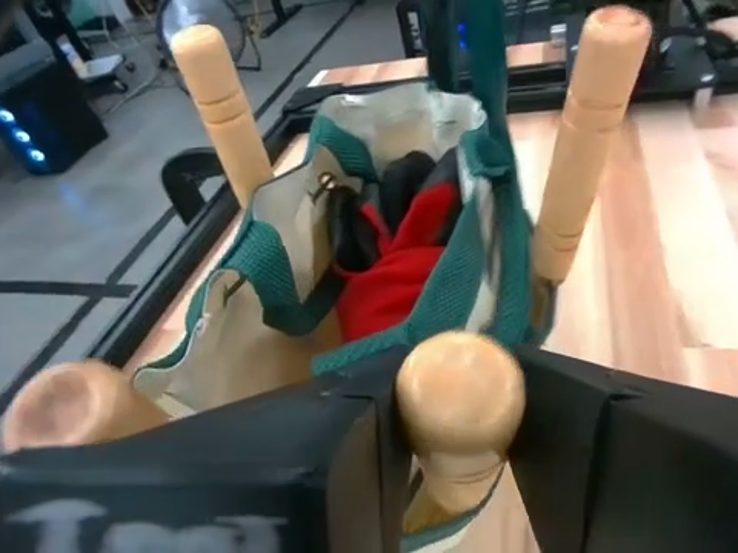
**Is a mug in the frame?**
nope

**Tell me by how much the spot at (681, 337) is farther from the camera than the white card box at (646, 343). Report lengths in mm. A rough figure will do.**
not visible

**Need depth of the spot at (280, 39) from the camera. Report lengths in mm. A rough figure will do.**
3940mm

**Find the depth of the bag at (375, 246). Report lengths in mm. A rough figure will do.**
221mm

